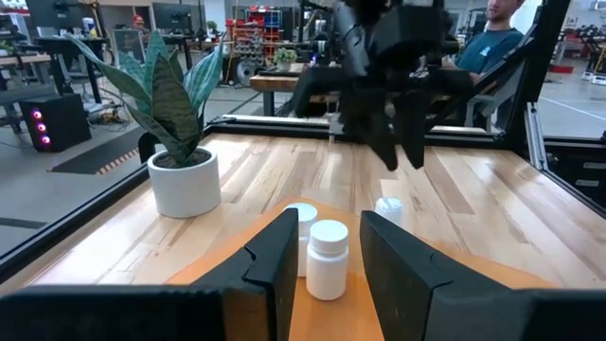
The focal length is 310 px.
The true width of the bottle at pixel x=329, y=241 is 3.8 cm.
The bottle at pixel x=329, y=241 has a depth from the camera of 27.7 cm.
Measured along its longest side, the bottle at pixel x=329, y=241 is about 7.8 cm.
